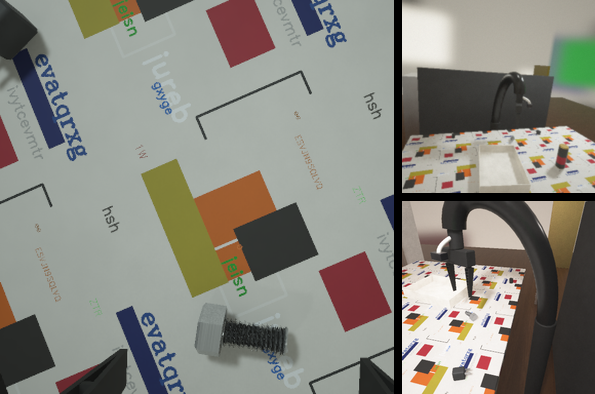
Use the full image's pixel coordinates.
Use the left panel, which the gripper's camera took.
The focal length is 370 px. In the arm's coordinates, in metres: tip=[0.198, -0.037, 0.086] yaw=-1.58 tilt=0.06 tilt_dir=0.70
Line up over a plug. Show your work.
Plug: at (7, 28)
Going straight down, the gripper lands at: (253, 294)
Offset right in the picture ~ -0.180 m
Offset up in the picture ~ 0.184 m
Picture right, in the arm's axes = (cos(yaw), sin(yaw)) = (cos(-1.58), sin(-1.58)) = (-0.009, -1.000)
Picture up, in the arm's axes = (-sin(yaw), cos(yaw)) = (1.000, -0.009)
Move = offset right * picture right + offset up * picture up = -0.180 * (-0.009, -1.000) + 0.184 * (1.000, -0.009) = (0.186, 0.178) m
Goal = tip + move = (0.198, -0.037) + (0.186, 0.178) = (0.384, 0.141) m
Length of the move = sqrt(0.186**2 + 0.178**2) = 0.257 m
Already lined up (within 0.02 m)? 0.257 >= 0.02, so no
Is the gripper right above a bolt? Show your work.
Bolt: at (237, 334)
Going straight down, the gripper lands at: (253, 294)
Offset right in the picture ~ -0.009 m
Offset up in the picture ~ -0.023 m
Picture right, in the arm's axes = (cos(yaw), sin(yaw)) = (cos(-1.58), sin(-1.58)) = (-0.009, -1.000)
Picture up, in the arm's axes = (-sin(yaw), cos(yaw)) = (1.000, -0.009)
Move = offset right * picture right + offset up * picture up = -0.009 * (-0.009, -1.000) + (-0.023) * (1.000, -0.009) = (-0.023, 0.009) m
Goal = tip + move = (0.198, -0.037) + (-0.023, 0.009) = (0.175, -0.028) m
Length of the move = sqrt((-0.023)**2 + 0.009**2) = 0.025 m
Lined up (within 0.02 m)? 0.025 >= 0.02, so no
